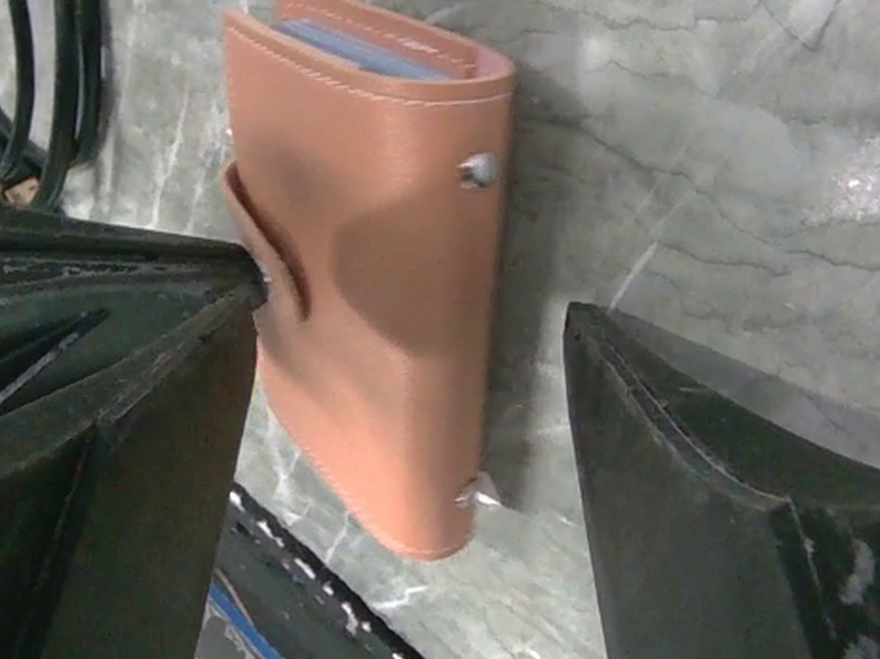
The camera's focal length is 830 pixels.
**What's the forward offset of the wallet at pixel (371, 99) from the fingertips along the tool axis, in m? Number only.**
0.018

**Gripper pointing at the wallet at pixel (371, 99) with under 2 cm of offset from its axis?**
No

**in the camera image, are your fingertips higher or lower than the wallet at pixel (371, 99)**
Lower

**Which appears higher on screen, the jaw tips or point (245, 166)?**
Point (245, 166)

